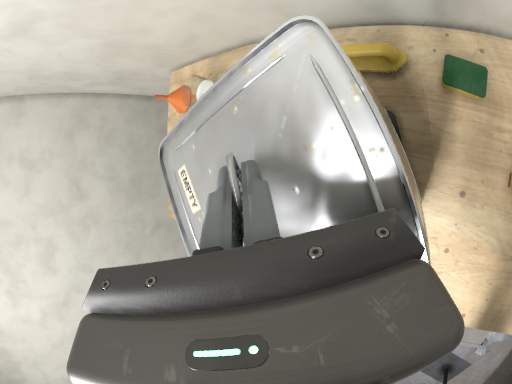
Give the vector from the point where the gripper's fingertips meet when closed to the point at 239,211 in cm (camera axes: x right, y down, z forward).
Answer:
(0.2, 2.1, -3.9)

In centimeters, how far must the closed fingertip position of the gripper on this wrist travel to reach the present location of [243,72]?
8.5

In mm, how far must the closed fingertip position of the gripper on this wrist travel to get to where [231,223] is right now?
59

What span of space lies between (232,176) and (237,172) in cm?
2.6

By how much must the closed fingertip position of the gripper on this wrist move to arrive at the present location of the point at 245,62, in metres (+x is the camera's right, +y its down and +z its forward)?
(0.002, -0.091, 0.007)

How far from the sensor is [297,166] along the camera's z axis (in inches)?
5.85

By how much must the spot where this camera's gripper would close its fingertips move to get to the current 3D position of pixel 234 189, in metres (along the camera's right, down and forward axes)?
(0.000, 0.010, -0.039)

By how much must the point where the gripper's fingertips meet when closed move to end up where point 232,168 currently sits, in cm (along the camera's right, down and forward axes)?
(-0.1, -0.1, -3.9)

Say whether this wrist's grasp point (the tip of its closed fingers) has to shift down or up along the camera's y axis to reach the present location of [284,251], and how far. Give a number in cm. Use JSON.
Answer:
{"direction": "down", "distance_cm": 2.8}

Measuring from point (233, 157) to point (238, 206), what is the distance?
0.090ft

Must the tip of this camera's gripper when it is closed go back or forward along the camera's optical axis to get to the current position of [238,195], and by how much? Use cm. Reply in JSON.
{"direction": "back", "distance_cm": 3.9}

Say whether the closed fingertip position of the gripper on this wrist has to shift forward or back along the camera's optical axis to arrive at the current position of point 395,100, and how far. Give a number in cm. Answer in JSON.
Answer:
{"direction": "forward", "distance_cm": 22.7}

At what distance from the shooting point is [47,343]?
86.5 cm

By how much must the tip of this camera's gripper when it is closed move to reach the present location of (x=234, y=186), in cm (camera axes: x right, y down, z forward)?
(0.0, 0.8, -4.0)

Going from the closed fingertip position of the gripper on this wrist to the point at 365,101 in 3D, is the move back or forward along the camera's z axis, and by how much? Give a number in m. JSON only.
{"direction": "back", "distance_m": 0.039}

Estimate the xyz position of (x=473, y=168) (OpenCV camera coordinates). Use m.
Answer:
(0.422, -0.046, 0.297)

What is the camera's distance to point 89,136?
108.3 centimetres

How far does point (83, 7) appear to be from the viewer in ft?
0.852

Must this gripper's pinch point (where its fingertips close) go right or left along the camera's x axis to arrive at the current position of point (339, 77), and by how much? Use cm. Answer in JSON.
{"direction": "right", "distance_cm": 6.1}
